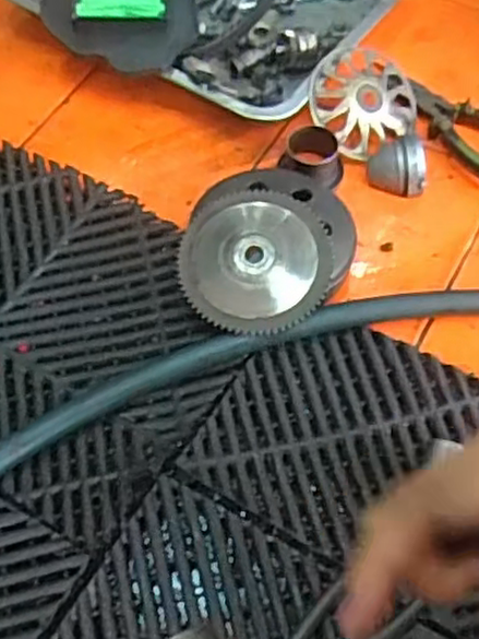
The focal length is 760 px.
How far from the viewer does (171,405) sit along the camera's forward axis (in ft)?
1.85

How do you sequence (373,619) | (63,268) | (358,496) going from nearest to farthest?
(373,619)
(358,496)
(63,268)

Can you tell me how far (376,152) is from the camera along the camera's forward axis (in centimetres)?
69.3

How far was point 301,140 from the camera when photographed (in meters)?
0.66

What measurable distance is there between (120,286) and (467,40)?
41.9 centimetres

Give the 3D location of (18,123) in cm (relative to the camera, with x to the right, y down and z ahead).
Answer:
(-20.5, -18.0, 70.0)

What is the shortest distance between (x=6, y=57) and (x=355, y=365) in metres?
0.47

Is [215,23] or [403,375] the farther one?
[215,23]

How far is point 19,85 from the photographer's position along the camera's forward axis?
72.7 cm

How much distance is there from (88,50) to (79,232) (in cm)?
16.7

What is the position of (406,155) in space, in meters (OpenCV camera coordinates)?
(0.139, -0.136, 0.648)

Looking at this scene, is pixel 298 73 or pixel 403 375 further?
pixel 298 73

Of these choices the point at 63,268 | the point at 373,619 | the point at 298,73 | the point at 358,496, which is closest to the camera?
the point at 373,619

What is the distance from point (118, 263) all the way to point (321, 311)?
0.575 ft

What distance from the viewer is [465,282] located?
0.62 meters

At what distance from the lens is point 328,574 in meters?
0.50

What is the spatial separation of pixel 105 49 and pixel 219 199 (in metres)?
0.19

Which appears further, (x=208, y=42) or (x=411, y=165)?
(x=208, y=42)

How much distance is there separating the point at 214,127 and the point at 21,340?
26.7 centimetres

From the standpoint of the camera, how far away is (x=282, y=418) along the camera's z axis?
22.28 inches

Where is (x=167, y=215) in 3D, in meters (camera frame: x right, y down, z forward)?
(-0.062, -0.089, 0.654)

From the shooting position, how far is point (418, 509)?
239 mm

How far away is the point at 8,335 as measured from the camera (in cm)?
59.7
